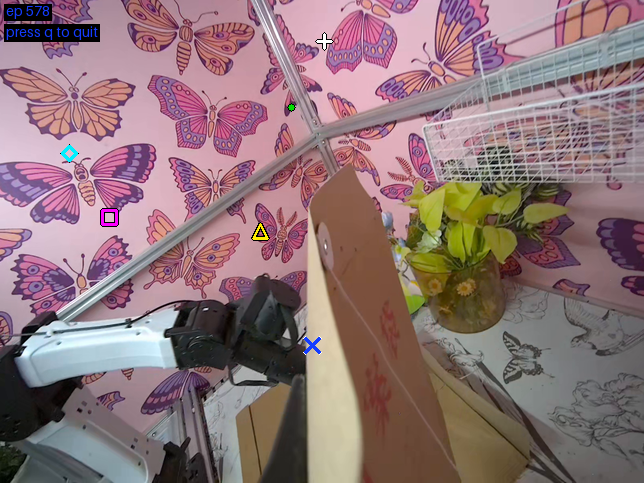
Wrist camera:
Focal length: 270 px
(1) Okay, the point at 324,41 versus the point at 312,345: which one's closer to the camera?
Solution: The point at 312,345
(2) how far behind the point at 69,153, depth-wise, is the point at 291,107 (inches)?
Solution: Approximately 9.8 inches
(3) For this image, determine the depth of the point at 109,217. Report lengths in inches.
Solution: Approximately 24.8 inches
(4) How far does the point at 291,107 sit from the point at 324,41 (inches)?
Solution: Approximately 8.2 inches
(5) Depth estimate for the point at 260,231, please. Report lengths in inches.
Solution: Approximately 33.0 inches
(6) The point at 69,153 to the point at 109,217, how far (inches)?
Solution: Approximately 5.9 inches
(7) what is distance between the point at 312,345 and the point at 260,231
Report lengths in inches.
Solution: Approximately 30.8 inches
